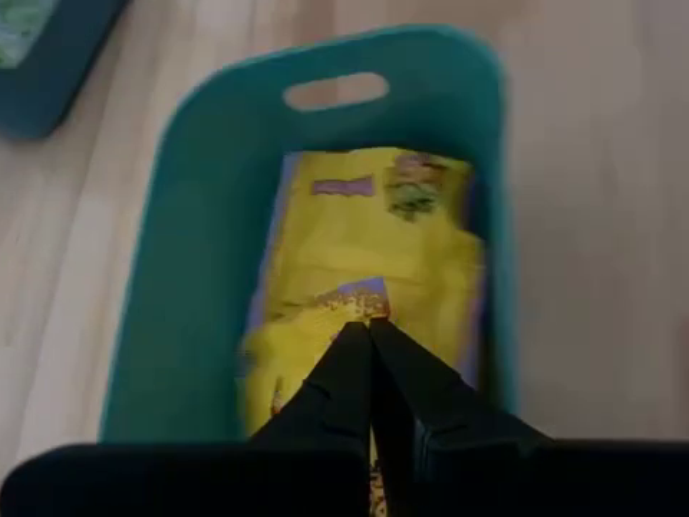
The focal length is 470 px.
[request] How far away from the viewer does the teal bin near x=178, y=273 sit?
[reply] About 0.147 m from the camera.
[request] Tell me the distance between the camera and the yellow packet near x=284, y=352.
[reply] Estimated at 0.145 m.
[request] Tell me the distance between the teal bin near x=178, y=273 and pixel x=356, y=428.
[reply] 0.103 m
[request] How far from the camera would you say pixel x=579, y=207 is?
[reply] About 0.156 m.
